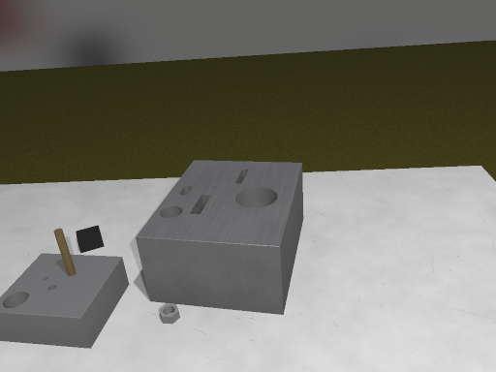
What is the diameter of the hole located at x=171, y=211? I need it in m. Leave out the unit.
0.02
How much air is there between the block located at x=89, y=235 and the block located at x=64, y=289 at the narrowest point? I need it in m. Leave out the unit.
0.05
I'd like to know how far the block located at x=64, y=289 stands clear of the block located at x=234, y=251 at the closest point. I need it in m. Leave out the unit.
0.03
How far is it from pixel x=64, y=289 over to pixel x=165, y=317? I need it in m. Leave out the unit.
0.09
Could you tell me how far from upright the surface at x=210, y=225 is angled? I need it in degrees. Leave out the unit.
90
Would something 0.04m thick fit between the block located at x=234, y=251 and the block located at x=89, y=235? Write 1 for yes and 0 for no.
1
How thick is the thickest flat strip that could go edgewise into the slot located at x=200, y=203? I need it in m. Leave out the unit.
0.01
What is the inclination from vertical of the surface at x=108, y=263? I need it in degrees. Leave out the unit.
90
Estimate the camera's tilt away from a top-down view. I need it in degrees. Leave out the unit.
62
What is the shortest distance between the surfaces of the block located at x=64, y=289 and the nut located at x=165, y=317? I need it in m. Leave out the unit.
0.05
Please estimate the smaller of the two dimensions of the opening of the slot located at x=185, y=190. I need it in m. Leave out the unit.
0.01
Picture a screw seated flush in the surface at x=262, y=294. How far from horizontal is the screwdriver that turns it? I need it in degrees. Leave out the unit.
0
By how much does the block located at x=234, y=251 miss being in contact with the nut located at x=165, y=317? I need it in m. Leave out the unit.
0.01
